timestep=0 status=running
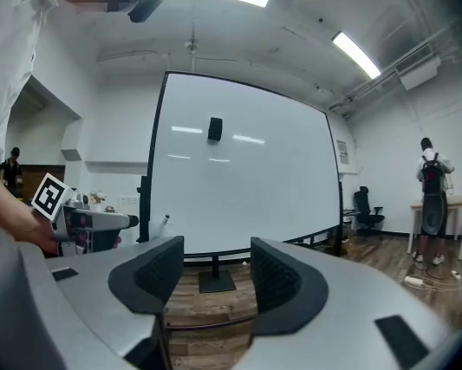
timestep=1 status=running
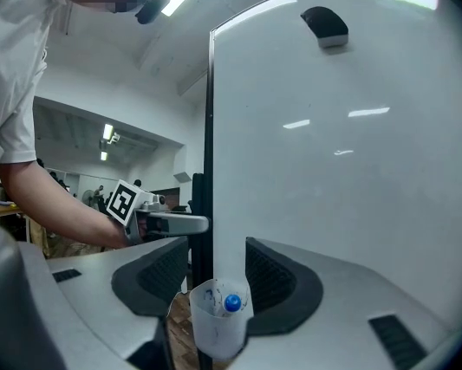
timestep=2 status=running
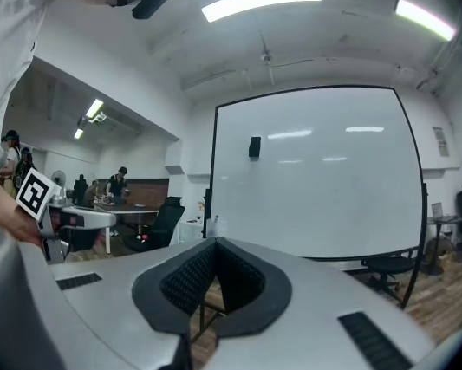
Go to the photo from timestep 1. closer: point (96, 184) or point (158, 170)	Point (158, 170).
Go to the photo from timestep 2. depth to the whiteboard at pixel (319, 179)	557 millimeters.
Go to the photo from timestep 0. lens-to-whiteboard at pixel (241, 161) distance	583 millimeters.
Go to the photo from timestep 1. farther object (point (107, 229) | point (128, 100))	Point (128, 100).
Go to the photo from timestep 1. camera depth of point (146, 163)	3898 millimeters.
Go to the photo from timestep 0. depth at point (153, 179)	470 millimeters.
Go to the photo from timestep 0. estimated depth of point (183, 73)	527 millimeters.
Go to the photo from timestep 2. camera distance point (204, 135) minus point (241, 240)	1670 millimeters.
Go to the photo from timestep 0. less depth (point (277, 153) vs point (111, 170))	Point (277, 153).
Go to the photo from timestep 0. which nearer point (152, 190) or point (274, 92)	Point (152, 190).
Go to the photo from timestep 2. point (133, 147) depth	3235 millimeters.
